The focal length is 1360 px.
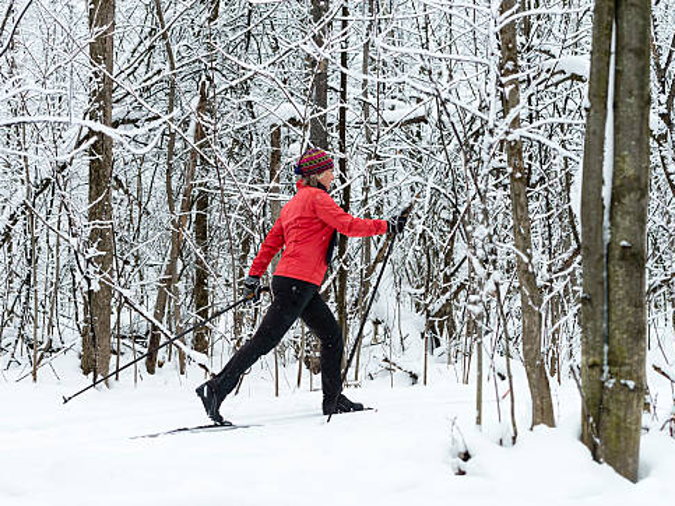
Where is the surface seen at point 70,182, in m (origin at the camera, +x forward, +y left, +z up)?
(18.29, 3.60, 0.95)

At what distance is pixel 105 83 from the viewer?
13321 mm

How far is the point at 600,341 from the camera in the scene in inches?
215

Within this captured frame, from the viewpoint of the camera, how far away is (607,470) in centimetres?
539

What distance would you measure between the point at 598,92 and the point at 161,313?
41.4 ft

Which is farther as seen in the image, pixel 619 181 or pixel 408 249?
pixel 408 249

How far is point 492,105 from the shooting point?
5956 millimetres

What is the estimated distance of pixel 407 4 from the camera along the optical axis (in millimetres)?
19379

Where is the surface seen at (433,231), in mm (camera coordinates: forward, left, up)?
(17749, -1259, 283)

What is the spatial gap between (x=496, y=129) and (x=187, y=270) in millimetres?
16649

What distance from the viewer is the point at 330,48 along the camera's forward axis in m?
13.1

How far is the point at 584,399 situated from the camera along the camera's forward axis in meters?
5.53

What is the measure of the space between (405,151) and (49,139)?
14.4 ft

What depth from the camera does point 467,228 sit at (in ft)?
19.4

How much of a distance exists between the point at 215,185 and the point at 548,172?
548 centimetres

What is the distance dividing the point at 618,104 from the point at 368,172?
25.6 ft

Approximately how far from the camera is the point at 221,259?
78.4 feet

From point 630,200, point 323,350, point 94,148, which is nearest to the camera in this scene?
point 630,200

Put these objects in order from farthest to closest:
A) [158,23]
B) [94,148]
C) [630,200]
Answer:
[158,23], [94,148], [630,200]

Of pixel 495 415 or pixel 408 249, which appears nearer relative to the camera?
pixel 495 415

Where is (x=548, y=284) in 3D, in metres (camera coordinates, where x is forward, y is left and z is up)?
(9.29, -1.44, -0.21)

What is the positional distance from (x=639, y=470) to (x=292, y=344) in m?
13.3
